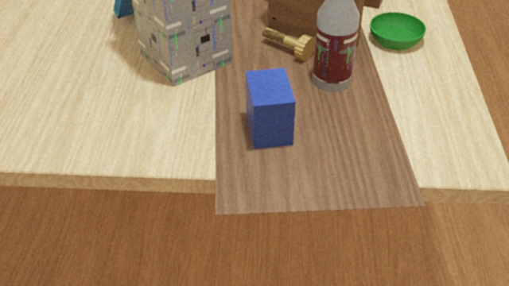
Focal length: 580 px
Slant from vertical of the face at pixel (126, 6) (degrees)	33 deg
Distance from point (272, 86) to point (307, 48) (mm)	181 mm
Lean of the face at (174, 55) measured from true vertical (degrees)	0 deg
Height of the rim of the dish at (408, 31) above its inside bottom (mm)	20 mm
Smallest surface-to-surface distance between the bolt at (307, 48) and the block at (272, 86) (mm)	115 mm
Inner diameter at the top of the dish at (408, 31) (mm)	85 mm
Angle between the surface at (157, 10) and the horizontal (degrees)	90 deg
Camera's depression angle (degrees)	43 deg
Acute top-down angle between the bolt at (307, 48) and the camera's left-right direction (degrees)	37 deg
